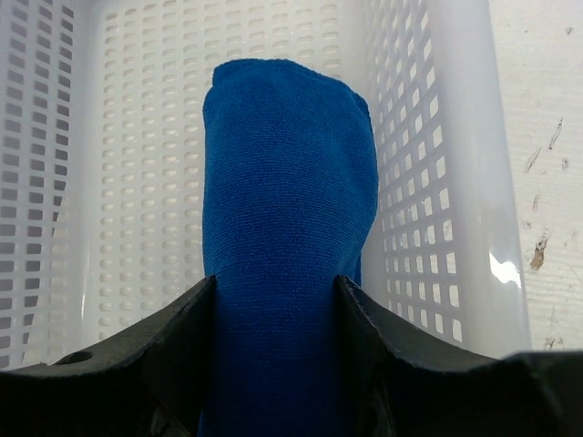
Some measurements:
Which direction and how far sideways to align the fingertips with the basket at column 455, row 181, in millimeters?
That's 93 millimeters to the right.

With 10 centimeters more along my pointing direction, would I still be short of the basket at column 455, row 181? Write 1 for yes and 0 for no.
0

